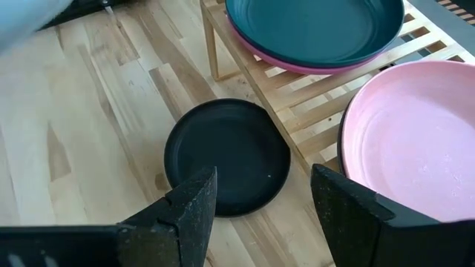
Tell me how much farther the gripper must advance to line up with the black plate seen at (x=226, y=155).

0.268 m

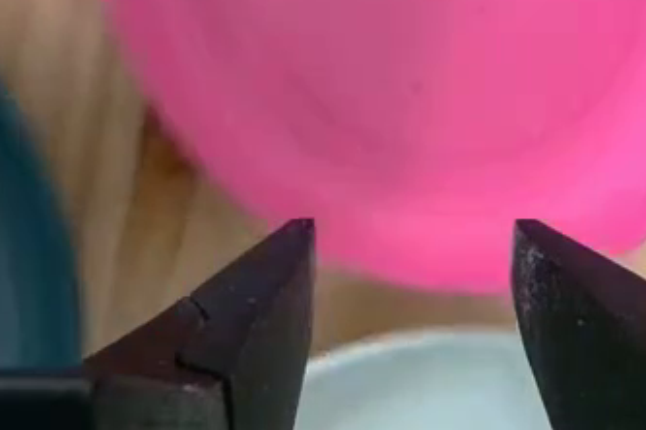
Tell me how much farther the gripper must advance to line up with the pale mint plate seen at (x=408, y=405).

0.045 m

